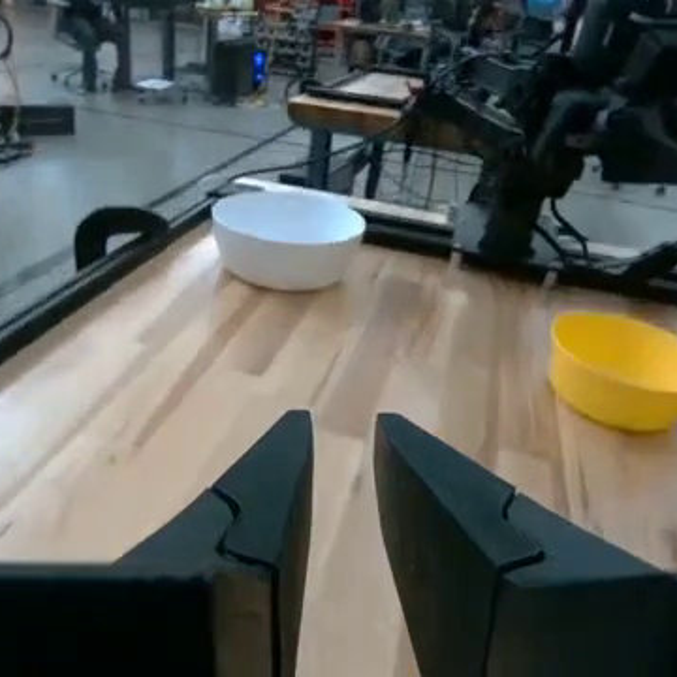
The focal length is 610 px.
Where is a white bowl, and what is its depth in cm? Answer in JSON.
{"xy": [281, 222], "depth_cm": 71.2}
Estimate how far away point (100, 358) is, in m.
0.478
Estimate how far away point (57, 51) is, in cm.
515.6
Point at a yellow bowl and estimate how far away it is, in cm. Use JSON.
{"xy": [612, 388], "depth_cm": 44.0}
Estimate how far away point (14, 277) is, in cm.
252.8
